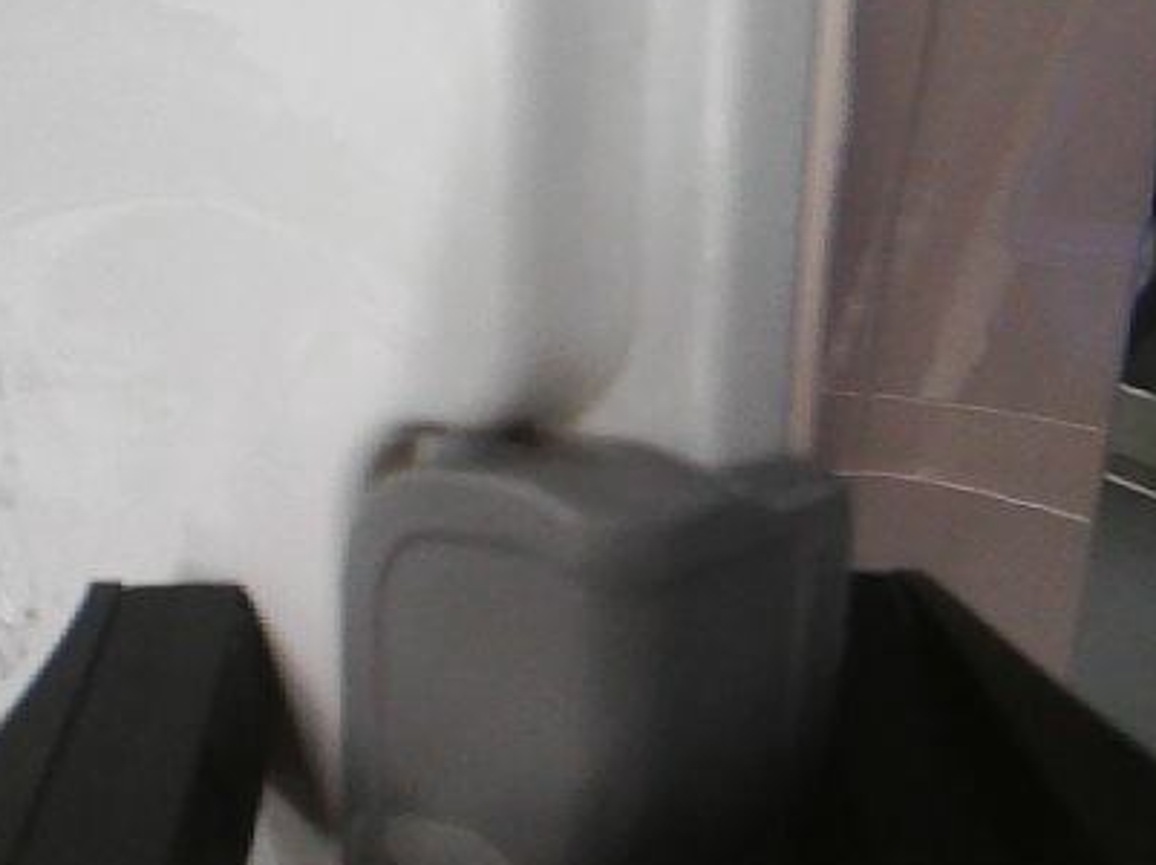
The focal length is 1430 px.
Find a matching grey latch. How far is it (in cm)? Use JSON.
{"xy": [595, 627], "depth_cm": 7.9}
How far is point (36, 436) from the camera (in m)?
0.134
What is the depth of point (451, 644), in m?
0.088
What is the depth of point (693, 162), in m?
0.086
